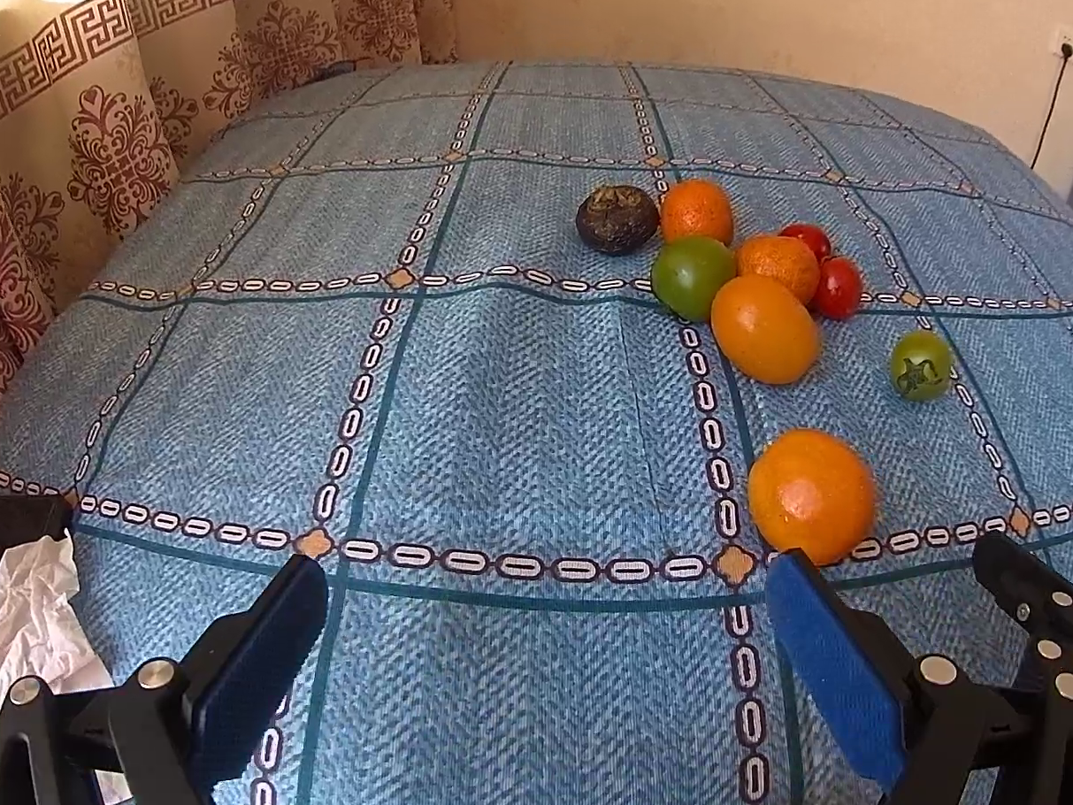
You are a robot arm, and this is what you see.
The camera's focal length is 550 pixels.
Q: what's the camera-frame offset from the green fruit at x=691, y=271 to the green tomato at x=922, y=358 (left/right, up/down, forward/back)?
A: Right 89 millimetres, then down 34 millimetres, then back 29 millimetres.
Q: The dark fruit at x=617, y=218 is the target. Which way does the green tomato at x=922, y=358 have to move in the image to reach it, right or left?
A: Left.
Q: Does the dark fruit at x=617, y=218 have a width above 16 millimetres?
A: Yep.
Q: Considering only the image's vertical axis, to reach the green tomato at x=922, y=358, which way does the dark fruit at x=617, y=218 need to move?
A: Down.
